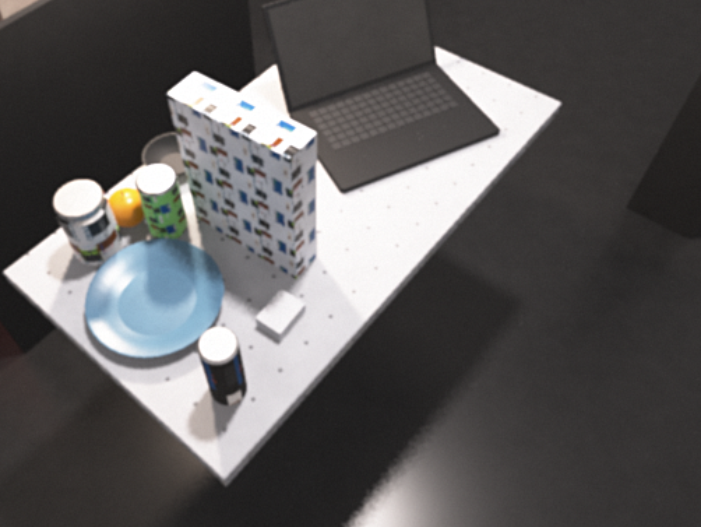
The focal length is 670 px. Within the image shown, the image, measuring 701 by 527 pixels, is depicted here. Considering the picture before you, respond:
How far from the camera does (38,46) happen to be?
4.068 feet

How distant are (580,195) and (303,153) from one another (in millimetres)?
1457

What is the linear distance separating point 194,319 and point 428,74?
0.687 metres

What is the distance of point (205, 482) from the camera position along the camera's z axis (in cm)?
155.2

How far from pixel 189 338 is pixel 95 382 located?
85.2 cm

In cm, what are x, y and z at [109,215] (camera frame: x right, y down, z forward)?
(-37.4, -7.3, 100.0)

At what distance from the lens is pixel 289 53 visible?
1.210 metres

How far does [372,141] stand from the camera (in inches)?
47.87

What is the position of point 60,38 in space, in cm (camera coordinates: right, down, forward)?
(-58.7, -45.6, 127.2)

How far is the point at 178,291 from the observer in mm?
1026

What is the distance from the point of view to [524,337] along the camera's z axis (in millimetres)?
1809

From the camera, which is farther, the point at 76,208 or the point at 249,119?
the point at 76,208

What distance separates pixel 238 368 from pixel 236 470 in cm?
14.4

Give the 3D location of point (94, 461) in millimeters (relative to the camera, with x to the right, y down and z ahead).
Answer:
(-611, 473, 1564)

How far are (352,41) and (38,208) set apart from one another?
2.675 feet

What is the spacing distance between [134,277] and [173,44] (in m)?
0.755

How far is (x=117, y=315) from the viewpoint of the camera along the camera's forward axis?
0.997 meters

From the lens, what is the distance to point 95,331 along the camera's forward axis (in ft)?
3.145

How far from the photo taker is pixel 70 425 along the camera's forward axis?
161.0 cm
